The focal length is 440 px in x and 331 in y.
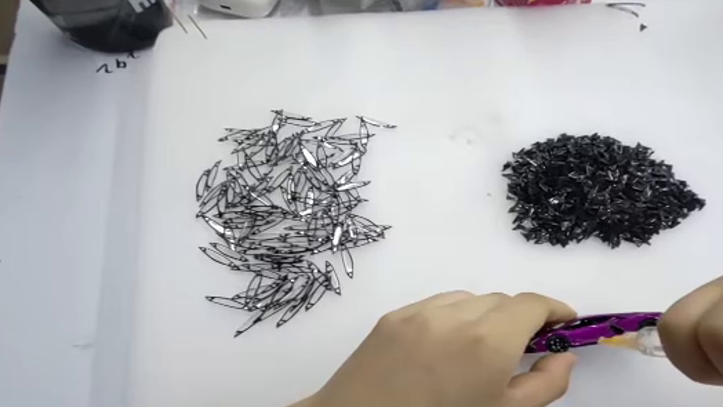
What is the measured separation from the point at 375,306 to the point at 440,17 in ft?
0.889

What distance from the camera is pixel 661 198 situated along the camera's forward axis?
0.773 ft

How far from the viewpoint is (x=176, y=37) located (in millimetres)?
340

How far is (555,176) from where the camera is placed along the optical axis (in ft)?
0.810

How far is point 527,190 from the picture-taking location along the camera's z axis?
24.6 cm

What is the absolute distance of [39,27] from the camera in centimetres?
37.3

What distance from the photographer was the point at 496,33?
0.325 metres

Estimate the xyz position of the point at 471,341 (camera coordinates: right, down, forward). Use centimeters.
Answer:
(3.8, 6.3, 13.8)

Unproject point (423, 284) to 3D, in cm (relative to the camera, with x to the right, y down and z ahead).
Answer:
(3.3, 5.7, 22.2)

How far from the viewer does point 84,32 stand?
358 millimetres

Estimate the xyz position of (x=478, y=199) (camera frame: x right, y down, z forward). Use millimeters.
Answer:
(68, -2, 250)

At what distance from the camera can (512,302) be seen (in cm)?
16.1

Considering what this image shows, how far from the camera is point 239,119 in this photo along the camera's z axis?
0.293 meters
